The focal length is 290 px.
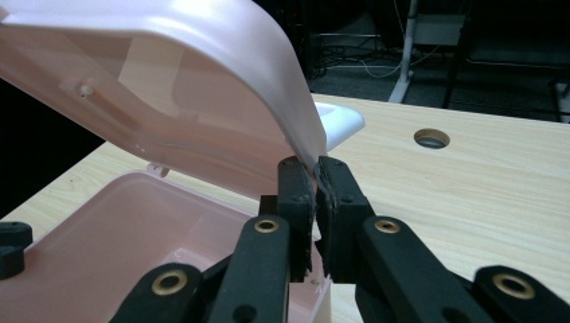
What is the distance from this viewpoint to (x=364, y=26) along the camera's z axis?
2077 millimetres

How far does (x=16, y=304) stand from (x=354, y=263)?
0.276 m

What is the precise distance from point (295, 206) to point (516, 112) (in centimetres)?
174.1

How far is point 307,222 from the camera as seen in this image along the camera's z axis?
0.250 feet

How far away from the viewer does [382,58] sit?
77.56 inches

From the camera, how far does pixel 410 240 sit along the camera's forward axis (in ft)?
0.206

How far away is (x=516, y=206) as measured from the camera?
0.332 metres

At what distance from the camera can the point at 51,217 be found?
423mm

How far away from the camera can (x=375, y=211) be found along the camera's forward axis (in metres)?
0.354

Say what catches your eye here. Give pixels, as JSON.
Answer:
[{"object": "white handle", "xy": [339, 124]}, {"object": "lid", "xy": [203, 69]}]

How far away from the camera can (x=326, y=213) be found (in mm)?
79

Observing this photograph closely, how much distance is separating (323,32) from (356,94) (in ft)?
2.705

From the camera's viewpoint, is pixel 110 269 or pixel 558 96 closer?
pixel 110 269

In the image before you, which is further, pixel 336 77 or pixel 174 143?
pixel 336 77

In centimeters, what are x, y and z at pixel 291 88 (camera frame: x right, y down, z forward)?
(0.2, -2.2, 8.9)

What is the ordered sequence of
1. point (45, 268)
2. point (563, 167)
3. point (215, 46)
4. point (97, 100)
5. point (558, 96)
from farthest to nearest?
point (558, 96), point (563, 167), point (45, 268), point (97, 100), point (215, 46)

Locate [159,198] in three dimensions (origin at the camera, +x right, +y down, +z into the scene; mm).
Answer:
(-121, 36, 281)

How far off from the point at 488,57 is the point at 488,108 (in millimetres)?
516
